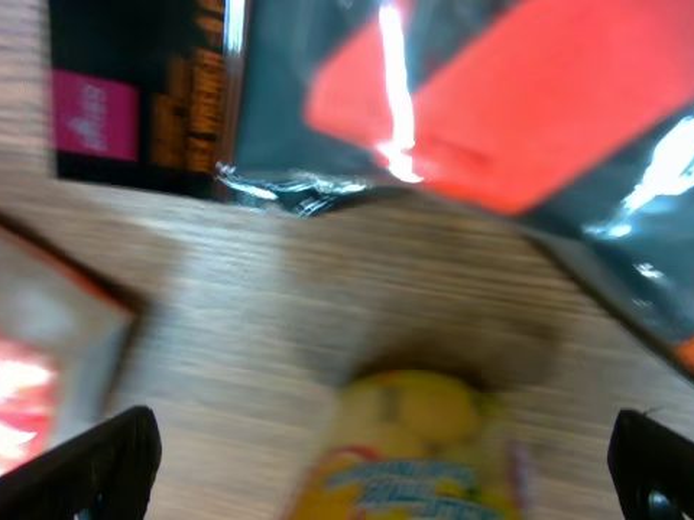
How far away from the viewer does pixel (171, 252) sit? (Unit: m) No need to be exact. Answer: I'd estimate 0.12 metres.
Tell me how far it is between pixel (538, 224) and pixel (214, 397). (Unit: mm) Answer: I get 112 millimetres.
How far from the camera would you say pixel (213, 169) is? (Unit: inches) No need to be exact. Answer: 4 inches from the camera.
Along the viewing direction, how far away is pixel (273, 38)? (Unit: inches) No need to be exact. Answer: 3 inches from the camera.
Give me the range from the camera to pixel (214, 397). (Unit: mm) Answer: It's about 146 millimetres away.
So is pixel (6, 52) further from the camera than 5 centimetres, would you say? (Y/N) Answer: Y
